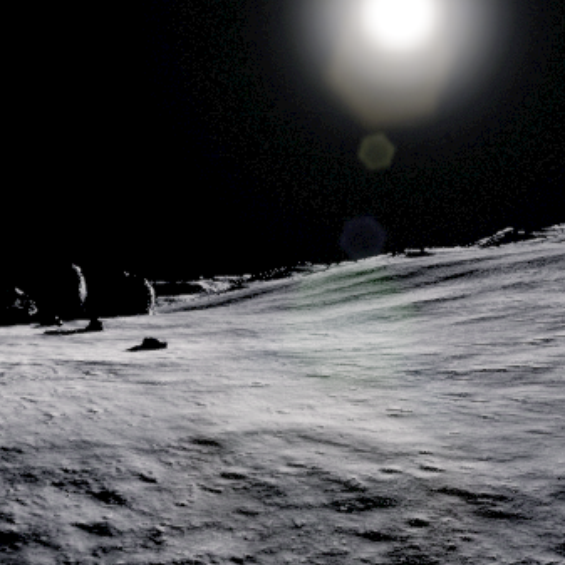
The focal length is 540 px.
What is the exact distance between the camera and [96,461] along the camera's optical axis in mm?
14918

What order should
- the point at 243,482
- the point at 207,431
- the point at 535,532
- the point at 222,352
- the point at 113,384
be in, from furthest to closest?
the point at 222,352 > the point at 113,384 > the point at 207,431 > the point at 243,482 > the point at 535,532

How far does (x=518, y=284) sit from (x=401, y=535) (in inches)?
1926

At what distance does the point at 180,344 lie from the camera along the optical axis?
40793 millimetres

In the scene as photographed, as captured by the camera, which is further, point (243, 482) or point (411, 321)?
point (411, 321)

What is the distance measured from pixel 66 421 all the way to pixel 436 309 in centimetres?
3559

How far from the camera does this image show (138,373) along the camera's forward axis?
86.3 ft

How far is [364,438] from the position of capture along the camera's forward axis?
611 inches

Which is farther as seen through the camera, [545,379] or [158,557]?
[545,379]

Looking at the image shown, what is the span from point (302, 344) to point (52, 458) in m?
21.6

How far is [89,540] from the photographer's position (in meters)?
11.5

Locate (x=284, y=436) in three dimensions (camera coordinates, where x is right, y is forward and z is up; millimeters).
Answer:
(218, 16046, -4167)

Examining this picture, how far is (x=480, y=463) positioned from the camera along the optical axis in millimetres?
13185

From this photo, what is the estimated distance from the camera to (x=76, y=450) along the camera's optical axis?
51.4ft

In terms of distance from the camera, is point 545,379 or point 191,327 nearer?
point 545,379

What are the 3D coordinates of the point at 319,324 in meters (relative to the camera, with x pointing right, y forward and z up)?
(3.68, 49.73, -3.59)

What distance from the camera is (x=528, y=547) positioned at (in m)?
9.68

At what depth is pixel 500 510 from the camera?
36.1 feet

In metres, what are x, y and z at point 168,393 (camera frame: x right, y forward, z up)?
(-3.90, 21.50, -3.84)

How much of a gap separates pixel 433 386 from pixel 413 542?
1040cm

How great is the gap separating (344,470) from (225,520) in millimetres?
3059

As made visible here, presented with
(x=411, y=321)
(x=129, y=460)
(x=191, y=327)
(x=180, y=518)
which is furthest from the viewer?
(x=191, y=327)

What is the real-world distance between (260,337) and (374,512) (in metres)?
31.4
